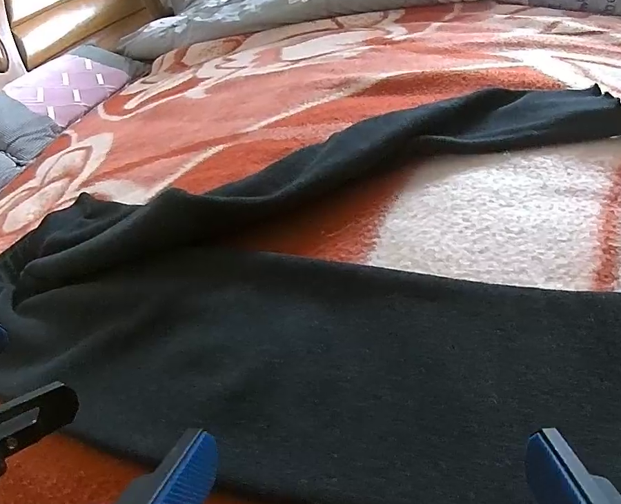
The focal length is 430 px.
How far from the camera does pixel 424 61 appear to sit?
0.540m

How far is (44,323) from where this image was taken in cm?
29.1

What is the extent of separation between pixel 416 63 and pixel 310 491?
54.8cm

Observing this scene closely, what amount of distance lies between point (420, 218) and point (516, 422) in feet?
0.501

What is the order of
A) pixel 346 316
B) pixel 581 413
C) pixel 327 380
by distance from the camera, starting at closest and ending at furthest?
pixel 581 413 → pixel 327 380 → pixel 346 316

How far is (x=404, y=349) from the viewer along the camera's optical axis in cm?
18.6

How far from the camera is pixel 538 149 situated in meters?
0.294

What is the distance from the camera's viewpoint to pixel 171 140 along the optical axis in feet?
1.850

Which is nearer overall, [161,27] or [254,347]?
[254,347]

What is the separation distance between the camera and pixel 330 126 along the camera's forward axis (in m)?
0.425

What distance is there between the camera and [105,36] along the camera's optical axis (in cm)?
137.0

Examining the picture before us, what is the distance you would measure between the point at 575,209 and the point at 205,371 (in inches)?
9.47

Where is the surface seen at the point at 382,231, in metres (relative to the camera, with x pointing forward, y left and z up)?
(0.269, -0.045, 0.014)

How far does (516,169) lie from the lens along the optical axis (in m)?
0.282

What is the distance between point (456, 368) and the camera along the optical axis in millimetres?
170

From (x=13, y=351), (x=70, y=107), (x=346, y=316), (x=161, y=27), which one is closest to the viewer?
(x=346, y=316)

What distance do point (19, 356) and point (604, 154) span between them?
0.489 meters

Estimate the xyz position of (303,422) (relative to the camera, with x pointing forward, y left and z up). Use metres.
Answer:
(0.174, 0.004, -0.073)

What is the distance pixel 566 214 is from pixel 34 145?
116.2 centimetres

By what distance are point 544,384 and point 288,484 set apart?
115 mm

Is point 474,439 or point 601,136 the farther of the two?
point 601,136

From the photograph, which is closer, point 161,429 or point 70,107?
point 161,429

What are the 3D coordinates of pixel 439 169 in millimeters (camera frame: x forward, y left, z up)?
(305, -94, 63)
